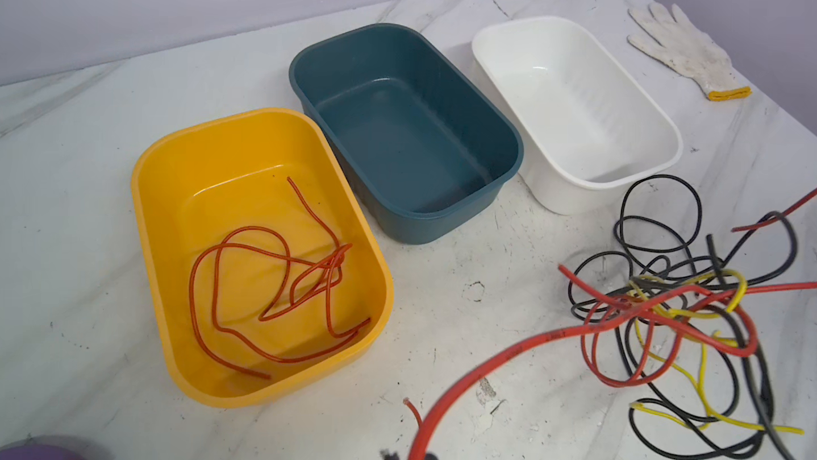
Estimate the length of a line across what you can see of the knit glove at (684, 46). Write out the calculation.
Physical size ≈ 22.0 cm
Opposite edges: (630, 8), (750, 92)
Apparent size = √((750 - 630)² + (92 - 8)²) = 146 px
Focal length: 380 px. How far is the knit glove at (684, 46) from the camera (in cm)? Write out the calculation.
Depth = focal length × physical size / apparent size = 380 × 22.0 / 146 = 57.3 cm
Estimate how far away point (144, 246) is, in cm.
29.1
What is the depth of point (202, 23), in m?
0.516
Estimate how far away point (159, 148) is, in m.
0.338
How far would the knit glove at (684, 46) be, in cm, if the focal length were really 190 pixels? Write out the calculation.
Depth = focal length × physical size / apparent size = 190 × 22.0 / 146 = 28.6 cm
